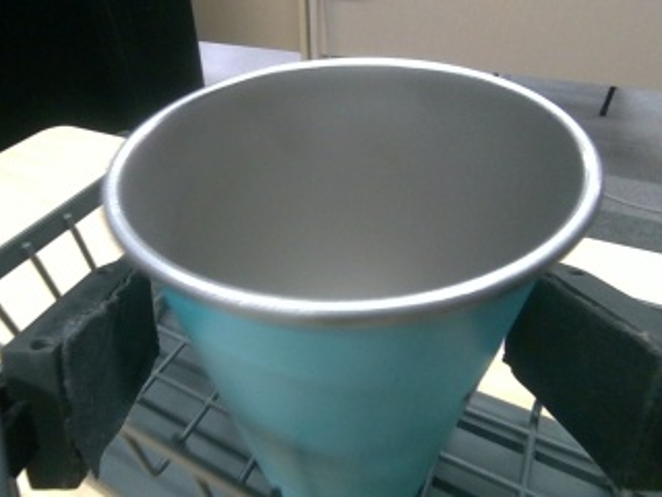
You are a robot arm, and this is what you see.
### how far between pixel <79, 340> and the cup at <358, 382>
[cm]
3.9 centimetres.

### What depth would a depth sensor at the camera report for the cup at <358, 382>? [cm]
5.4 centimetres.

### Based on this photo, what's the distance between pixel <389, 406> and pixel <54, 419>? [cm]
4.6 centimetres.

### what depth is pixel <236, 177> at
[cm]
9.9 centimetres.

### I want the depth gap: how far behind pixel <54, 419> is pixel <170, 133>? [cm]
2.3 centimetres.

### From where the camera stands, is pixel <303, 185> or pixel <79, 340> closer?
Pixel <79, 340>.

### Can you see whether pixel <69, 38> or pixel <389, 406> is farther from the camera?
Pixel <69, 38>.

